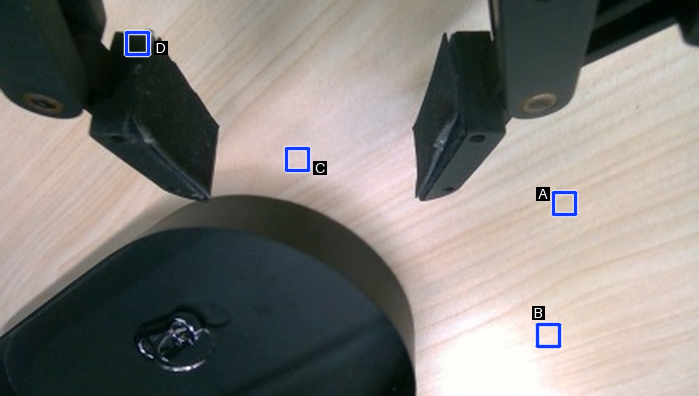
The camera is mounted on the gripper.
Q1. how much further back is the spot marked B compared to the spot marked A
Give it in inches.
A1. The spot marked B is farther by 1.1 inches.

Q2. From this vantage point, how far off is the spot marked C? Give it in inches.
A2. Approximately 5.8 inches.

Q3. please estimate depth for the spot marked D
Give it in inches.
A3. About 2.8 inches from the camera.

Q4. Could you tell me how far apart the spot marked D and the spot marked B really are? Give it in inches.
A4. Roughly 7.4 inches in a straight line.

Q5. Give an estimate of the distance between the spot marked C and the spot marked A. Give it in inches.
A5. Approximately 4.2 inches.

